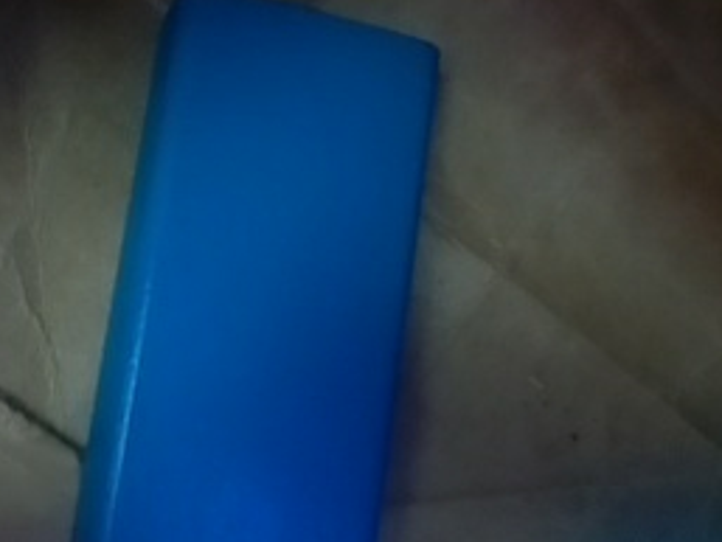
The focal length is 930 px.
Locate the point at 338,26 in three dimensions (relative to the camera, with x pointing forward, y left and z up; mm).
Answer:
(99, 2, 26)

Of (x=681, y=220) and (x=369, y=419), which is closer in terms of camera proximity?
(x=369, y=419)

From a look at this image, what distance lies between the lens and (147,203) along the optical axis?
9.2cm

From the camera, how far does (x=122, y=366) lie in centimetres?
9.1

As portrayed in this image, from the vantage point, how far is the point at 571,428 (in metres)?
0.116

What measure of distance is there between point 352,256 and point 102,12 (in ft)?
0.146

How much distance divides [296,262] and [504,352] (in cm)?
3.4

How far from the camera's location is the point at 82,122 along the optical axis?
10.7cm

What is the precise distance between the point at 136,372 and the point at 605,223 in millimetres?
62

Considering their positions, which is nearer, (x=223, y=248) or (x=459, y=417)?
(x=223, y=248)

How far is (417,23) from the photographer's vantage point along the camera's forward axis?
11.8 cm

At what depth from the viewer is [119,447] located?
0.288ft

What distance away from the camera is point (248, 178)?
93mm

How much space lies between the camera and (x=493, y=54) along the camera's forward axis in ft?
0.391

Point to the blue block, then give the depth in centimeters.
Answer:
[259, 296], 9.2 centimeters

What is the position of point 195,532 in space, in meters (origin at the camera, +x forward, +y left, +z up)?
(0.088, 0.016, -0.025)
